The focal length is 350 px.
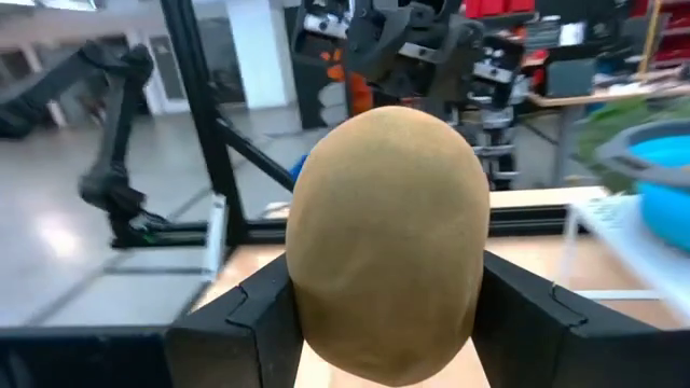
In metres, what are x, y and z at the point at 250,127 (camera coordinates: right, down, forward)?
(-1.313, -0.938, 4.750)

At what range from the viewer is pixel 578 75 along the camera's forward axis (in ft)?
6.090

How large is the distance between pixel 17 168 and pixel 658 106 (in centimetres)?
632.4

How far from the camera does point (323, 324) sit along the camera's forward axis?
0.255 feet

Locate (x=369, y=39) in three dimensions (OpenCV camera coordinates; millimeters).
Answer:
(17, -117, 257)

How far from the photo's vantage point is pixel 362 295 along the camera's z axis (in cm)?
7.3

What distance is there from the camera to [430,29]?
10.30 inches

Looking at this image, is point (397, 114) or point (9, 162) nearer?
point (397, 114)

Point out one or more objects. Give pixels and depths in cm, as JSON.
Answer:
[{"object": "olive-brown oval fruit", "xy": [389, 225], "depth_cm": 6.7}]

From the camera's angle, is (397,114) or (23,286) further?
(23,286)

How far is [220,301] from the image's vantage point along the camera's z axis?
0.067m

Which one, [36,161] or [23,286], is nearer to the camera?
[23,286]

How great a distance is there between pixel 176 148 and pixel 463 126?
3641mm

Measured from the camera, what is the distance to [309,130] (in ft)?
15.228

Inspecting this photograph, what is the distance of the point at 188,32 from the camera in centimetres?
52.2

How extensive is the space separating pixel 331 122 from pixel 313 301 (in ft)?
9.073

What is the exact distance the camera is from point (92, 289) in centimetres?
208.3

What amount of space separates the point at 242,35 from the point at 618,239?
517.8cm
